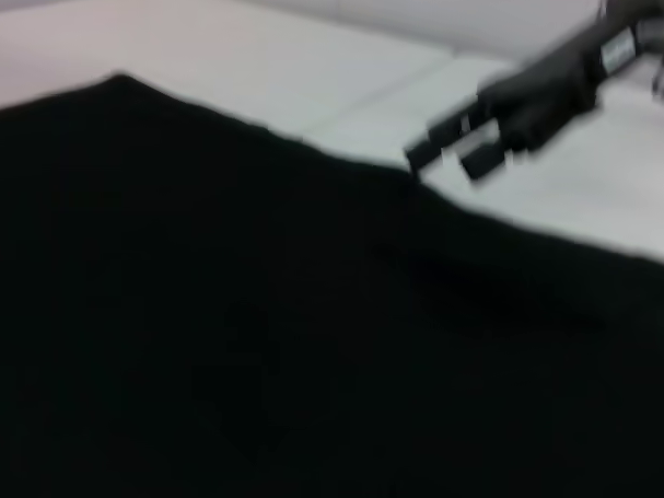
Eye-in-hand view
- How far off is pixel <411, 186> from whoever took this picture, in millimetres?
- Depth: 559 mm.
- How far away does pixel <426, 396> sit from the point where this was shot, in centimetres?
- Roughly 35.9 cm.
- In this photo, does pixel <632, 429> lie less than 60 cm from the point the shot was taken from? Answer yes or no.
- yes
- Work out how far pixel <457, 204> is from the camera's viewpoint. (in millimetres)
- Its depth is about 544 mm.
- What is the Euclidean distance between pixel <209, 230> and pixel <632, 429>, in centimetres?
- Straight line: 30.6 cm.
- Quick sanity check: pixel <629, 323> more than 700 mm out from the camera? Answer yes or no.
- no
